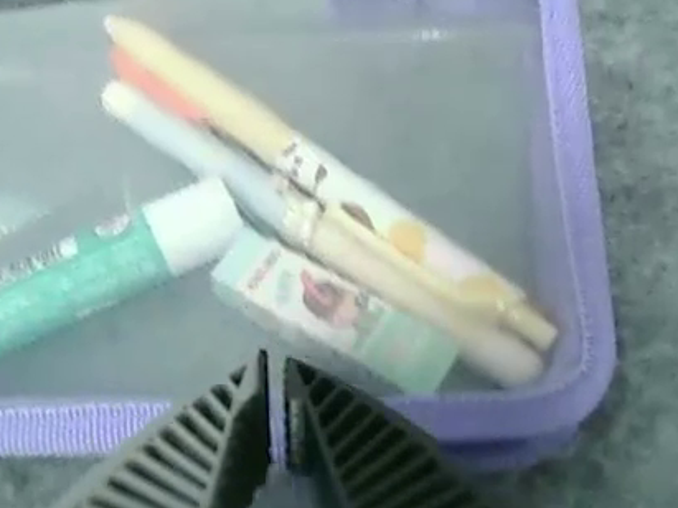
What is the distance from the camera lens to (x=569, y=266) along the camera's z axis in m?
0.170

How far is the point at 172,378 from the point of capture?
183mm

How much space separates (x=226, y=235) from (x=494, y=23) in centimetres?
11.0

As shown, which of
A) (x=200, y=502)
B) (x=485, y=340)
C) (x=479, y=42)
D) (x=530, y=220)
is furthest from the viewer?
(x=479, y=42)

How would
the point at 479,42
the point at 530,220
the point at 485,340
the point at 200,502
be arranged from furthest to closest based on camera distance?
the point at 479,42 → the point at 530,220 → the point at 485,340 → the point at 200,502

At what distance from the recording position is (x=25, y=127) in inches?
8.72

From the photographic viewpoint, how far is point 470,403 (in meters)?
0.156

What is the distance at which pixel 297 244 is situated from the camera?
18.2 cm

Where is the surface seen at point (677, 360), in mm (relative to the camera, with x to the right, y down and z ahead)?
(80, 25, 177)

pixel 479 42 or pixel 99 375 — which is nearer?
pixel 99 375

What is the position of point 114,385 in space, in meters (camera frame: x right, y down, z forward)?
(-0.055, 0.032, 0.183)

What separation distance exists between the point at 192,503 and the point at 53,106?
0.167 meters

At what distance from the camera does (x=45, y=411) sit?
158 mm

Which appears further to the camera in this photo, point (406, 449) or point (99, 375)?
point (99, 375)

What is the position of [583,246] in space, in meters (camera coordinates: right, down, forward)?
(0.056, -0.002, 0.171)

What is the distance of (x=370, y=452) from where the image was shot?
0.338 ft

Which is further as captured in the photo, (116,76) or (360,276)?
(116,76)

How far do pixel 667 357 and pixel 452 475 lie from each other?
0.335 feet

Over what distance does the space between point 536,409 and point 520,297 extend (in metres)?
0.027

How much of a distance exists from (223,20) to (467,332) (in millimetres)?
132

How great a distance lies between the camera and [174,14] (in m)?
0.239

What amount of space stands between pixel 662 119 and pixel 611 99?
0.015 metres

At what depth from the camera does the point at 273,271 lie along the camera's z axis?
176 millimetres
